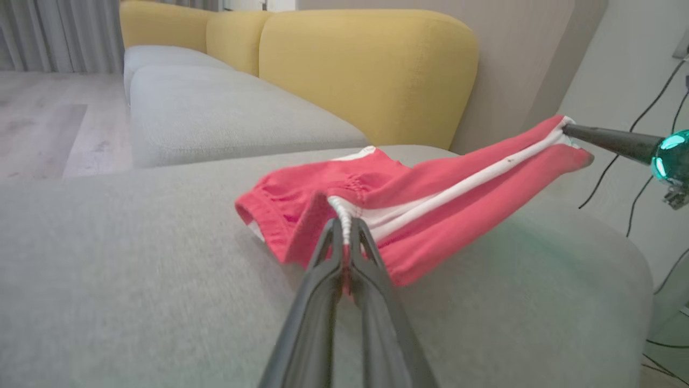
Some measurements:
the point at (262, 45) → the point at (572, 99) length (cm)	141.2
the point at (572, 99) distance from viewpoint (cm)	85.4
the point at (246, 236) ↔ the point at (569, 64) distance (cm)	101.8
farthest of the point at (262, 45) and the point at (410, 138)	point at (262, 45)
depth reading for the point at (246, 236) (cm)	22.7
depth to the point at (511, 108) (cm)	78.8
